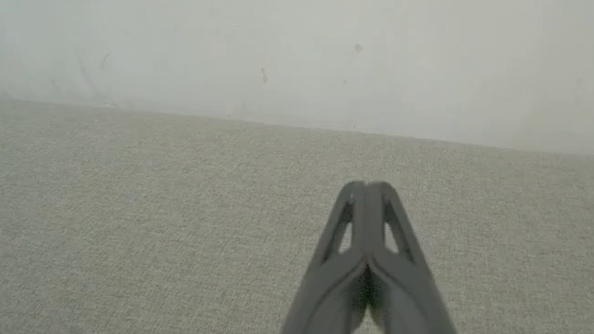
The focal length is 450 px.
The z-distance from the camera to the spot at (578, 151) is 539 mm.
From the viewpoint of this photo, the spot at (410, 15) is 522 mm away.
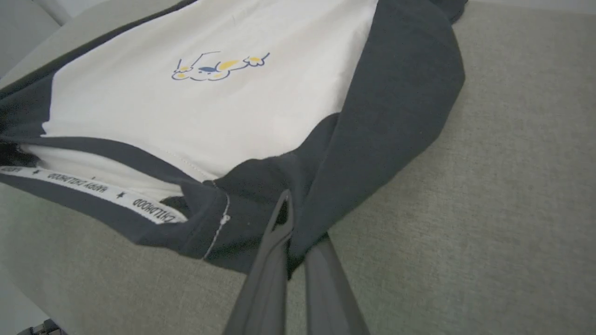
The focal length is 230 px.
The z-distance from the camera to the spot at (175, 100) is 244 mm.
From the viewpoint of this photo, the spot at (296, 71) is 229 mm away.
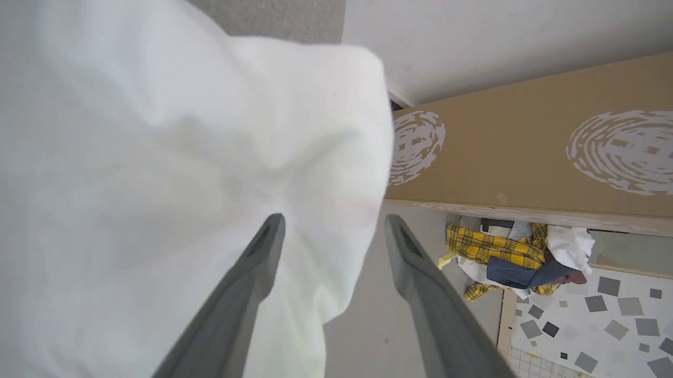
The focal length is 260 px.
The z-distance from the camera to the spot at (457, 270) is 1214 mm.
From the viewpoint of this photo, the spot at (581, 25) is 394 mm away.
